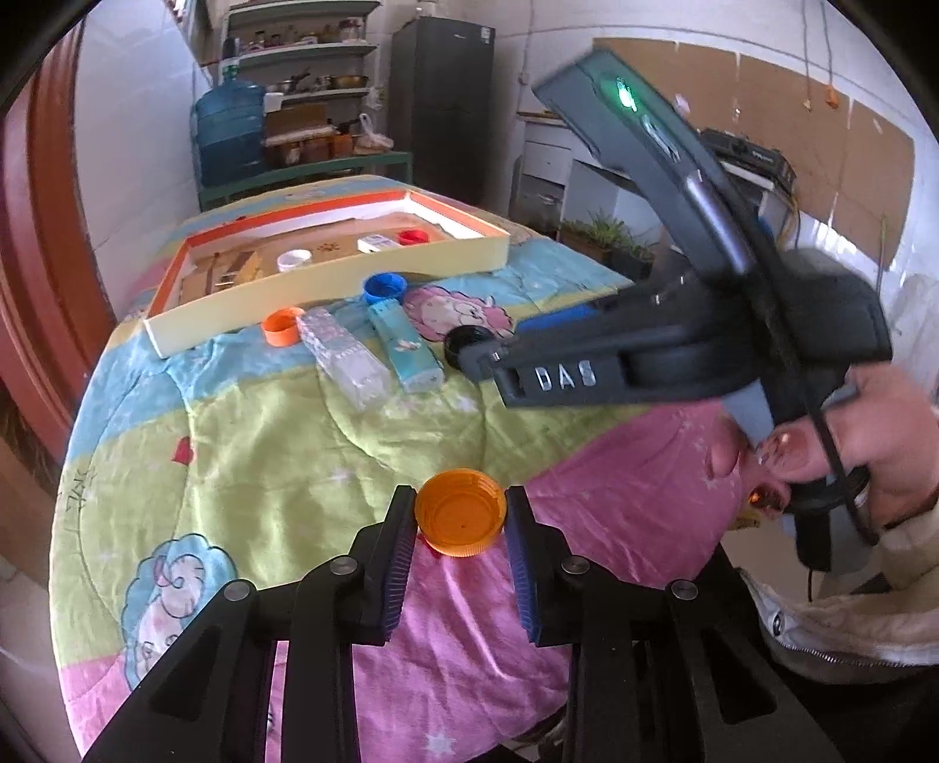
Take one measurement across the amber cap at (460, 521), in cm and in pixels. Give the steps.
Actual span ~ 2.9 cm
Opposite edges: (460, 468), (460, 558)
Apparent span = 558 - 468 = 90 px
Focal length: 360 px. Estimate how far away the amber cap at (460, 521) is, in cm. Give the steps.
Distance from the camera = focal length * actual span / apparent span = 360 * 2.9 / 90 = 11.6 cm
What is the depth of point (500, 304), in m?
0.259
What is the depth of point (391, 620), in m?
0.067
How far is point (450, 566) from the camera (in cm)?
12.0
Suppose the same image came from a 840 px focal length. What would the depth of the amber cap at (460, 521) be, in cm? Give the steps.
Distance from the camera = focal length * actual span / apparent span = 840 * 2.9 / 90 = 27.1 cm
